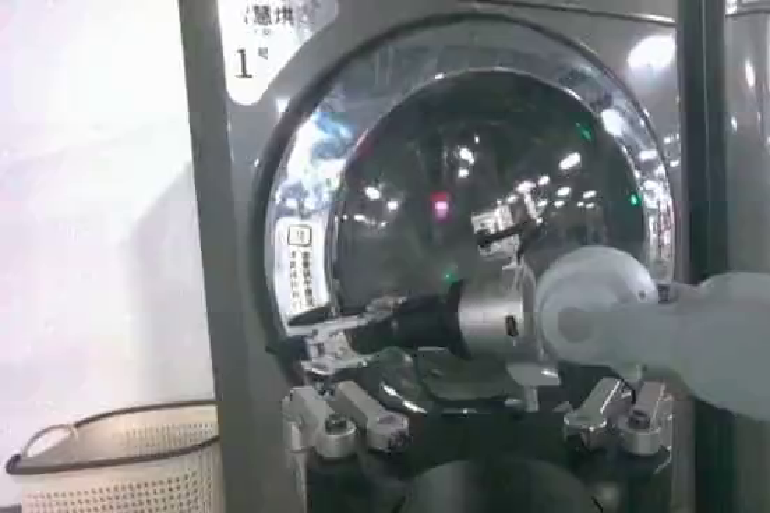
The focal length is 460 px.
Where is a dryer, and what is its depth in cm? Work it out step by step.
Position in the image: (435, 121)
Endpoints: (204, 253), (683, 233)
Size in pixels = sqrt((683 - 204)^2 + (253 - 233)^2) = 479 px
Physical size ≈ 63.8 cm
Depth = focal length * physical size / size in pixels = 460 * 63.8 / 479 = 61.3 cm
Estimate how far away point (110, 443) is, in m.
1.025
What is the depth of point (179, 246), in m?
1.208
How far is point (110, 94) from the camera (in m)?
1.142
